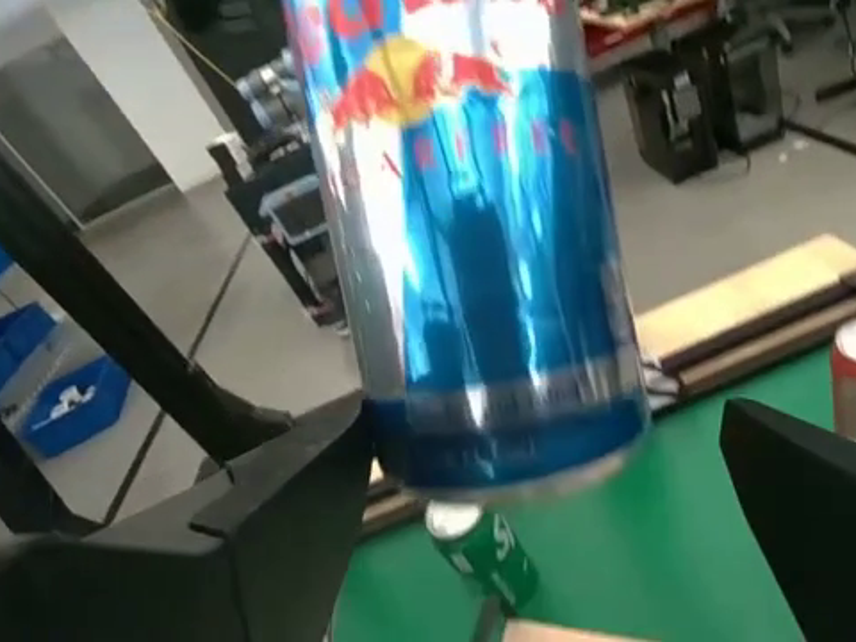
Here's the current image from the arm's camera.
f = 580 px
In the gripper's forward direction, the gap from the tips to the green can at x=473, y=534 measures 201 mm.
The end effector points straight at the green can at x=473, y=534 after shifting 23 mm to the left and 199 mm down.
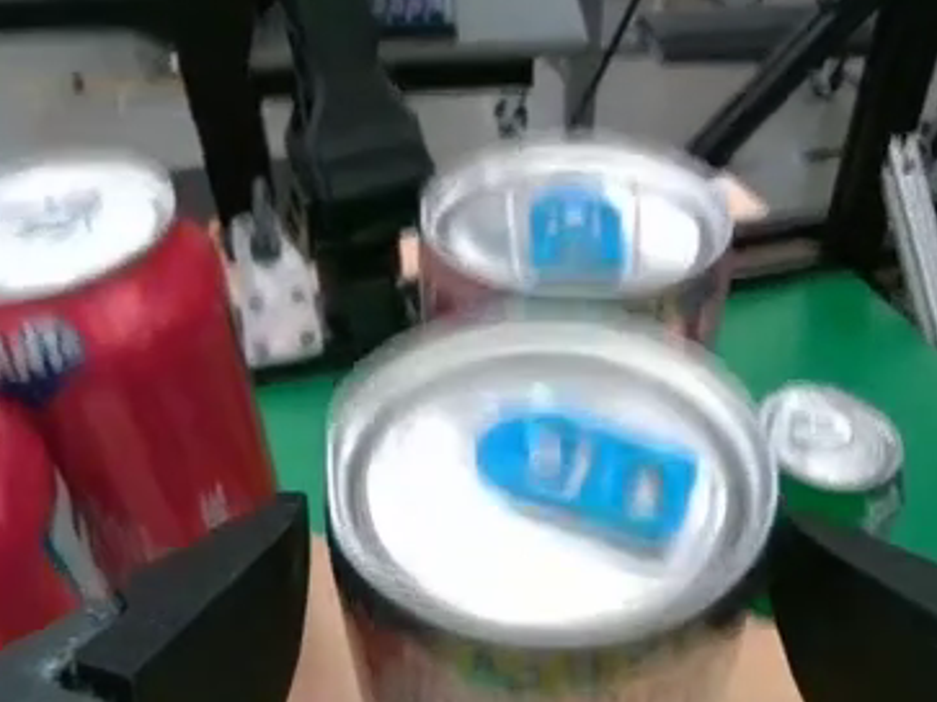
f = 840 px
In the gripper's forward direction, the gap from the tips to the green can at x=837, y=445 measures 196 mm.
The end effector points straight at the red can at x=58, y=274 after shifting 86 mm to the left and 24 mm up.
